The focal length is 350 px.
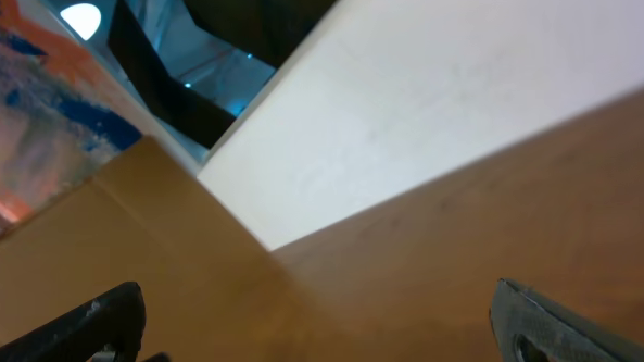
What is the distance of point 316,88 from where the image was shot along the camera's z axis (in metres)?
0.704

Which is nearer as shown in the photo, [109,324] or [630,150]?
[109,324]

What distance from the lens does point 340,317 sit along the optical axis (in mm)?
552

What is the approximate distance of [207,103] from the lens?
1100mm

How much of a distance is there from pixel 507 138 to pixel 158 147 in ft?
3.148

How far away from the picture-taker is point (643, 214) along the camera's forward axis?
12.72 inches

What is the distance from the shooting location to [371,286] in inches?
21.91

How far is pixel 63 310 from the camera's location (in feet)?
2.668

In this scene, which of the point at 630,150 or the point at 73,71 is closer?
the point at 630,150

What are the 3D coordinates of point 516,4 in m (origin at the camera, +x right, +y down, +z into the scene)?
(0.258, -0.234, 0.468)

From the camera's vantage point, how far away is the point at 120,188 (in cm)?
97.7

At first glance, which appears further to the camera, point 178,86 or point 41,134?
point 178,86

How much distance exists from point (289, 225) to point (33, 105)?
75.7 cm

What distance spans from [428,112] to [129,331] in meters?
0.597

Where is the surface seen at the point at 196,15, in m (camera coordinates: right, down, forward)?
(-0.384, -0.503, 1.058)

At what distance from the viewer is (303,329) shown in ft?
1.989

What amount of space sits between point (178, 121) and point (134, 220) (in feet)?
1.130

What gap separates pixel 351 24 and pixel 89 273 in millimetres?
850

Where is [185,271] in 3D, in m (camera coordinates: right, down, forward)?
(-0.392, 0.258, 1.000)

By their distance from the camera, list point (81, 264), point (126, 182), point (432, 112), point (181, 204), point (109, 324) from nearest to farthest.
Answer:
point (109, 324)
point (432, 112)
point (81, 264)
point (126, 182)
point (181, 204)

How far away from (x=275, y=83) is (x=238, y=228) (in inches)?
21.85

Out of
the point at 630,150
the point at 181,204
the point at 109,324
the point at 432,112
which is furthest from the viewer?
the point at 181,204

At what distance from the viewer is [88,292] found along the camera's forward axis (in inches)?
33.53
